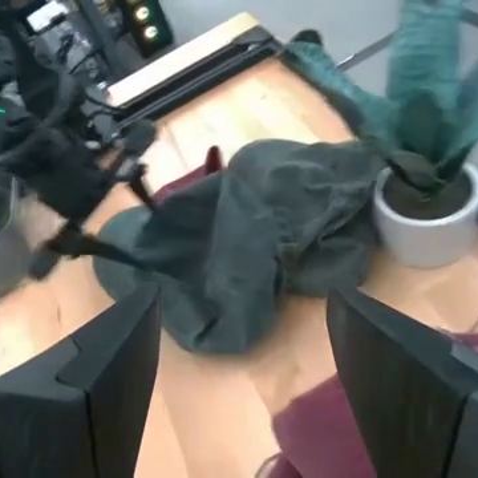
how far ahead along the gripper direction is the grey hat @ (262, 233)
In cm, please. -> ~31 cm
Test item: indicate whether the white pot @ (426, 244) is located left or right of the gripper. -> right
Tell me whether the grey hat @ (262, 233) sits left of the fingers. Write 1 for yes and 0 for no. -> 0
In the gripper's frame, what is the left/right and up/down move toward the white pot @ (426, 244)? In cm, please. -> 20 cm to the right and 10 cm down
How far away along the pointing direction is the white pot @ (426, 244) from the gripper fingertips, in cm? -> ~29 cm
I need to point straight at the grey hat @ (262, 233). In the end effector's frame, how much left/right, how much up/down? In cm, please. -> 5 cm to the right and 9 cm down
